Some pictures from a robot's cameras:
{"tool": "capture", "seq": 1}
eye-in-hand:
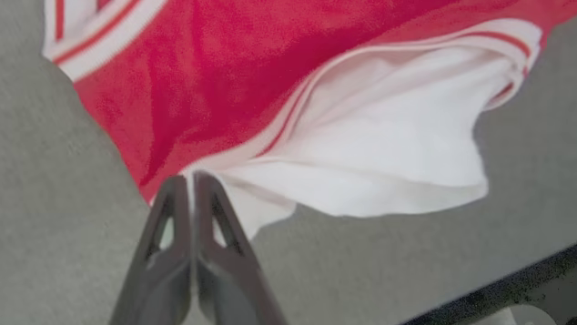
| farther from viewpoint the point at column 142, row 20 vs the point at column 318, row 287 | point at column 318, row 287 |
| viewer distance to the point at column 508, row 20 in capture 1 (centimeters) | 22.5 |
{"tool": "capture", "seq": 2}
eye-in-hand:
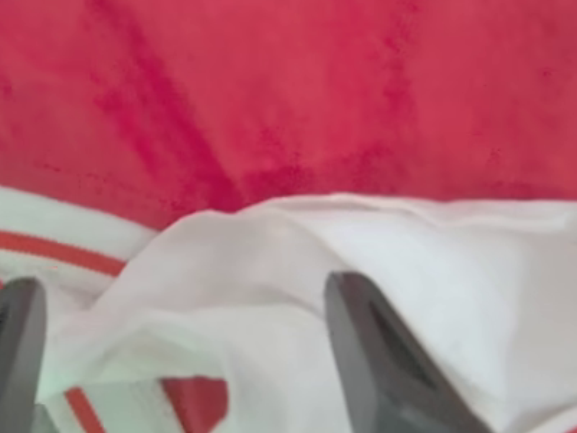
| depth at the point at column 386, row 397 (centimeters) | 8.2 |
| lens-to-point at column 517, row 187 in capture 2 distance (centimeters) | 17.3 |
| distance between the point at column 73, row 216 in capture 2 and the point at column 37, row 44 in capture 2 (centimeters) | 3.8 |
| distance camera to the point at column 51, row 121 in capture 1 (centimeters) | 18.4 |
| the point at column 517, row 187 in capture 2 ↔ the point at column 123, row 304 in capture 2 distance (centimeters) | 9.6 |
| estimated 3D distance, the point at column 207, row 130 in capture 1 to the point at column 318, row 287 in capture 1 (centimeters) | 9.9 |
